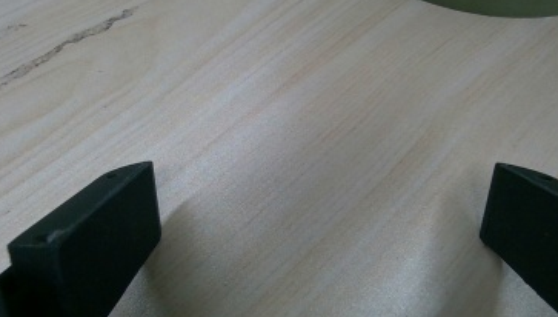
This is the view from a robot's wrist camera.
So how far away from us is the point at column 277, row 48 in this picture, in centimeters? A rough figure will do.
About 13 centimeters.
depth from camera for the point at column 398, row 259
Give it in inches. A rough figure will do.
About 4 inches.
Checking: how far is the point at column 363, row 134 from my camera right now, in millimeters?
About 111 millimeters.
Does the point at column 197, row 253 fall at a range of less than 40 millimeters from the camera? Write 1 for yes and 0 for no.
0
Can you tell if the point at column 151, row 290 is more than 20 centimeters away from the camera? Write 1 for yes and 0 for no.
0
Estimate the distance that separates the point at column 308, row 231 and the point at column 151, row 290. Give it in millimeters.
About 46 millimeters.
